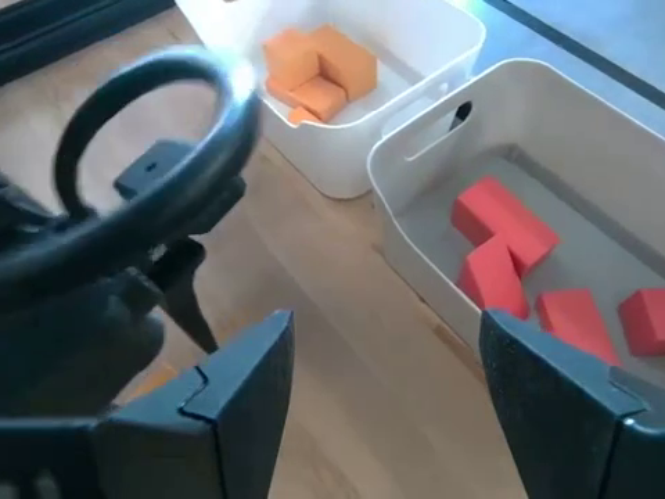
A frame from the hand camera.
If the orange block seen at 348,63 is struck on the side facing away from the red cube seen at 489,214, which way does it get knocked from the camera's view, right or left?
right
In a list sorted by increasing x-coordinate, would an object exactly at the image centre come after or before the red cube seen at 489,214?
before
In a top-to-bottom list of what's in the photo, would the red cube seen at 489,214 be placed after the orange block seen at 348,63?
yes
